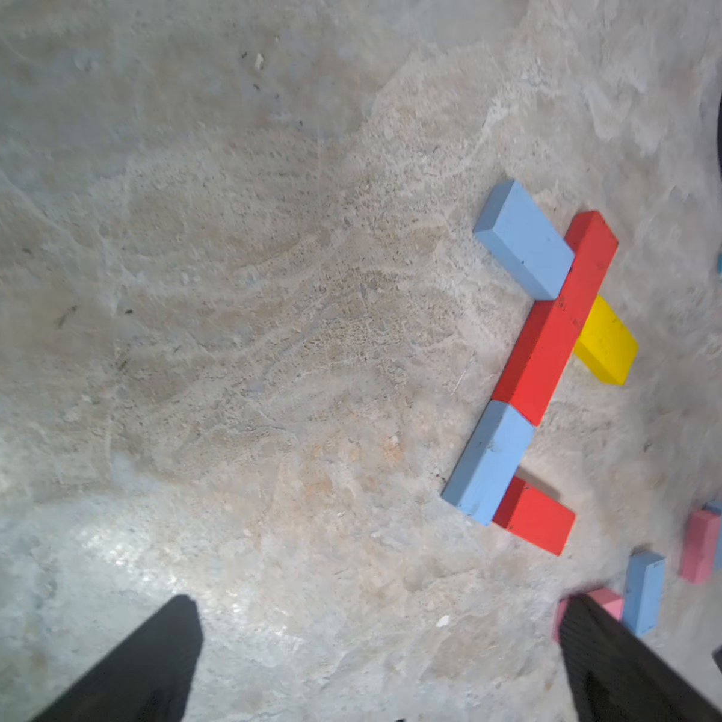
How much farther forward along the approach axis is the yellow block at (604, 347) than the fingertips?
A. 16.4 centimetres
B. 7.6 centimetres
C. 1.6 centimetres
D. 3.5 centimetres
Answer: A
How far ahead along the tool axis is the red block at (528, 382) from the TCP?
A. 88.0 centimetres
B. 24.3 centimetres
C. 46.3 centimetres
D. 12.8 centimetres
Answer: D
For the next grasp on the yellow block at (604, 347), shift left or shift right?
A. right
B. left
Answer: A
In order to align with the red block at (528, 382), should the arm translate left or right?
A. right
B. left
Answer: A
Work out how far left or right the light blue block at (645, 567) is from the claw.
A. right by 20.5 centimetres
B. left by 20.5 centimetres
Answer: A
